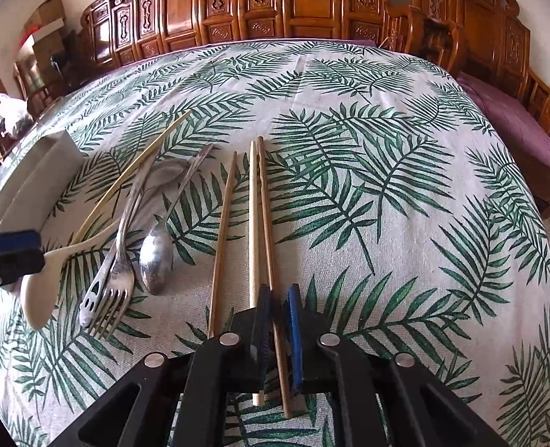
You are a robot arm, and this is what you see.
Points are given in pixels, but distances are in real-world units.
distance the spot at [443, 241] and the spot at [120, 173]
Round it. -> The direct distance between the spot at [443, 241] and the spot at [120, 173] works out to 29 cm.
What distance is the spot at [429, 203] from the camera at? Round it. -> The range from the camera to the spot at [429, 203] is 16 cm.
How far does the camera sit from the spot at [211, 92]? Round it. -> The distance from the camera to the spot at [211, 92] is 29 cm.
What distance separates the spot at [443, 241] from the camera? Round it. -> The spot at [443, 241] sits 14 cm from the camera.
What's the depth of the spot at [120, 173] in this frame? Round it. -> The spot at [120, 173] sits 21 cm from the camera.
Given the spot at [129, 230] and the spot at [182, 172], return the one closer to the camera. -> Looking at the spot at [129, 230] and the spot at [182, 172], what sits nearer the lens is the spot at [129, 230].
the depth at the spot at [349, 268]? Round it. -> The camera sees the spot at [349, 268] at a depth of 14 cm.
